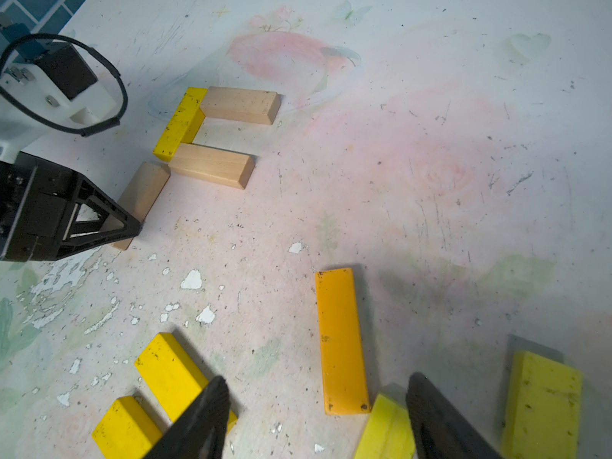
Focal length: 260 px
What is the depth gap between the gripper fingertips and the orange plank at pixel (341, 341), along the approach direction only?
6.9 cm
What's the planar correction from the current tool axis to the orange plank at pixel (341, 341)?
2.1 cm to the right, then 5.5 cm down
